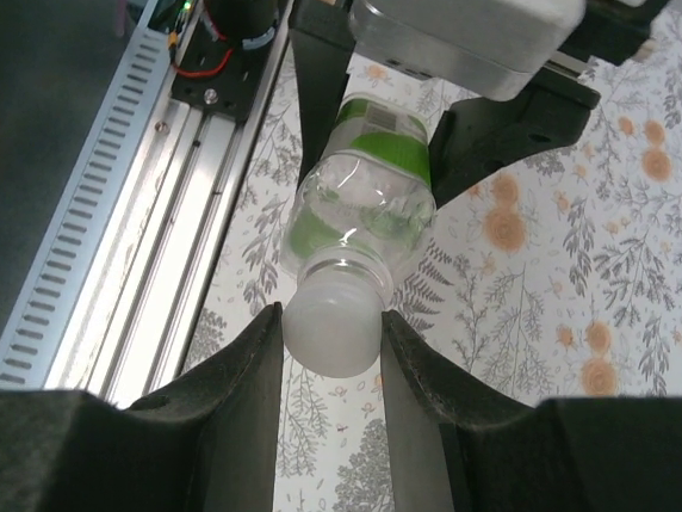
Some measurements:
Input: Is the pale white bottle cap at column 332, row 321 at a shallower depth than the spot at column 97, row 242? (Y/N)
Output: Y
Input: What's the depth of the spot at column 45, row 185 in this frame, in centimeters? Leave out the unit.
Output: 37.8
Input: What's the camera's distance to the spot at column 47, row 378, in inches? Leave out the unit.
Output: 13.7
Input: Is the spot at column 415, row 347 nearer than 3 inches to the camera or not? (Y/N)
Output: N
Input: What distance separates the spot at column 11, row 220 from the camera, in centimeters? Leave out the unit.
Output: 36.6
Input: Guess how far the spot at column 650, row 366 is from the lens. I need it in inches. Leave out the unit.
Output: 18.5
